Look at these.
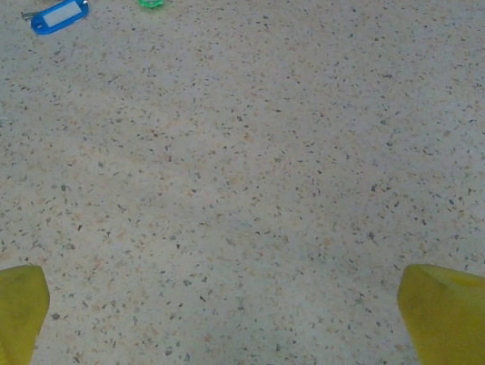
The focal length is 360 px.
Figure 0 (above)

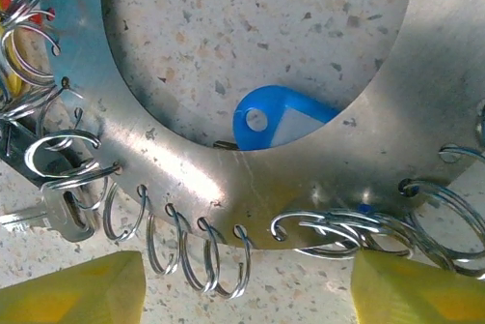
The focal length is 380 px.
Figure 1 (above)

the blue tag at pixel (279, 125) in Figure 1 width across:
15 mm
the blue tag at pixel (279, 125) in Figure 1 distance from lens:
99 mm
